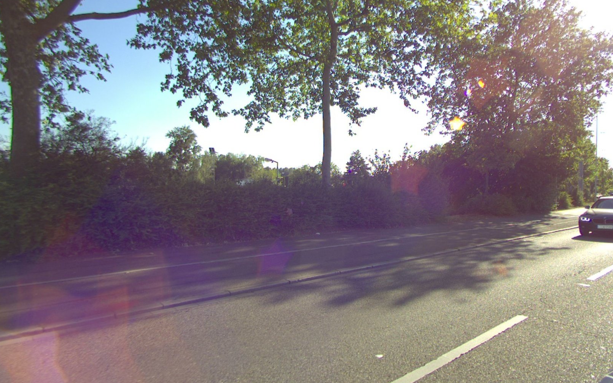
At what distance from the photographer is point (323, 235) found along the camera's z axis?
38.6ft

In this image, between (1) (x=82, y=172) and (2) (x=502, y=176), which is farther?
(2) (x=502, y=176)

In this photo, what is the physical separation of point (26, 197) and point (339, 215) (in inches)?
340

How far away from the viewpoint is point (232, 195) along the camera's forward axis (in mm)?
10766

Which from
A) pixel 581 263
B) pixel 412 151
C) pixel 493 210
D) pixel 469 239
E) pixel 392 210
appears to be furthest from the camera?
pixel 493 210

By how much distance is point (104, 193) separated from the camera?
8.61 metres

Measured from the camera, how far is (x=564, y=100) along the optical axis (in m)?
21.8

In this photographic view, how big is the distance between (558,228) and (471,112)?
12916 mm

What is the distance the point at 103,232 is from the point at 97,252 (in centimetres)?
42

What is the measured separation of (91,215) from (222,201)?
127 inches

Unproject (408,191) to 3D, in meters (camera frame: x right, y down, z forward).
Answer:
(4.40, 0.00, 16.13)

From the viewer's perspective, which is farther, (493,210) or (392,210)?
(493,210)

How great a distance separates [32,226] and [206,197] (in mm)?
3826

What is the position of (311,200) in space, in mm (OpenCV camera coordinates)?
(164, 266, 12157)

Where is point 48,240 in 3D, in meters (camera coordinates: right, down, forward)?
(-5.01, 0.91, 7.46)

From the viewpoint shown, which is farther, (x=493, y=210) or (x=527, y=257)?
(x=493, y=210)

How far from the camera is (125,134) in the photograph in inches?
378

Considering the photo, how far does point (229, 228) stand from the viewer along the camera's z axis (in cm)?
1024

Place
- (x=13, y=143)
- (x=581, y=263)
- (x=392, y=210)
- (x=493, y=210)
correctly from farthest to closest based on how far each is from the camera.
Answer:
(x=493, y=210) → (x=392, y=210) → (x=13, y=143) → (x=581, y=263)

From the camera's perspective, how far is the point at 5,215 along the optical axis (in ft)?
23.9

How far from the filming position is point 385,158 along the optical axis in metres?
16.9

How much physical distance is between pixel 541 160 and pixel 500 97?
5851mm

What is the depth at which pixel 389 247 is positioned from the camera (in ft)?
32.5
